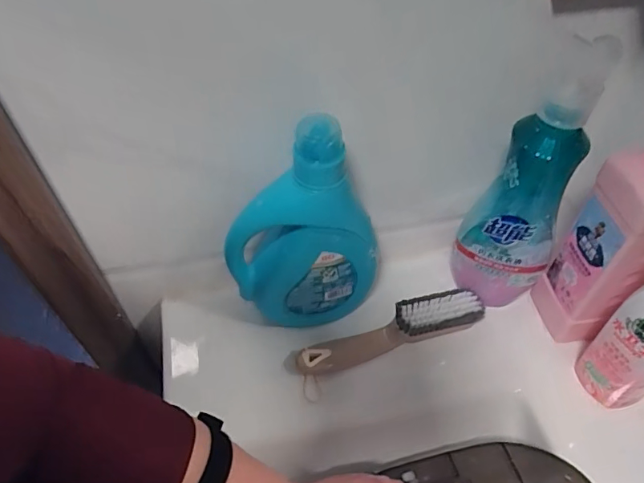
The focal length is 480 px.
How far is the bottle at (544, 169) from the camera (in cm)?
47.3
